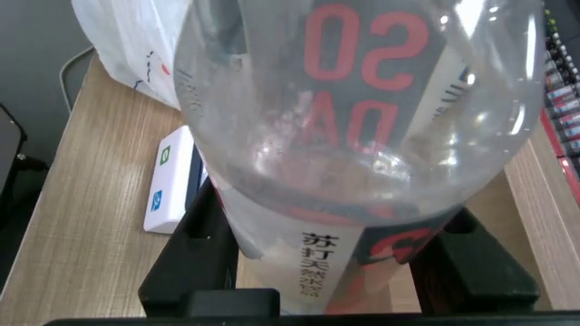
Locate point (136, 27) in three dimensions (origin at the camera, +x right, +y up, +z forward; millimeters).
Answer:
(-136, 118, 262)

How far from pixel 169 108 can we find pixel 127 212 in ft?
0.403

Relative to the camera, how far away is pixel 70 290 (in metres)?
0.231

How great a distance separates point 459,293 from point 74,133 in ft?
1.023

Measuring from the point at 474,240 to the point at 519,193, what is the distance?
0.250 meters

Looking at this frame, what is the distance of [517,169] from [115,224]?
1.215 feet

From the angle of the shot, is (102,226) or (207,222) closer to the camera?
(207,222)

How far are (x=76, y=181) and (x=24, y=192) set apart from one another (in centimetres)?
72.1

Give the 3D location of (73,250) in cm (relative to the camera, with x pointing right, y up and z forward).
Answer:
(-17.6, -7.3, 24.1)

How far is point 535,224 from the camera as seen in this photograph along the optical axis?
255 mm

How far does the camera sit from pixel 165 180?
0.272 metres

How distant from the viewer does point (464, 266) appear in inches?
2.70

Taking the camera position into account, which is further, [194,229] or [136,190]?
[136,190]

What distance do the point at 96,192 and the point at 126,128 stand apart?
7.1cm

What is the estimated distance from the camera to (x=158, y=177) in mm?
285

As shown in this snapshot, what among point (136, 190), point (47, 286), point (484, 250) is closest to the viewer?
point (484, 250)

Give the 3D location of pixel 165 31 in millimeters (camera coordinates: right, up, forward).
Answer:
(-105, 109, 249)

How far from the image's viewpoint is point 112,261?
0.256 m

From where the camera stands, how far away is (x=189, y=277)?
0.070 meters

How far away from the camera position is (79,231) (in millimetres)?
247

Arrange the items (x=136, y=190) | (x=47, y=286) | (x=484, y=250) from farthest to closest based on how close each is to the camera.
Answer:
(x=136, y=190) → (x=47, y=286) → (x=484, y=250)

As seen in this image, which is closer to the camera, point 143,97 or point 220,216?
point 220,216

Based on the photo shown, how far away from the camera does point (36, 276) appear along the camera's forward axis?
222 millimetres
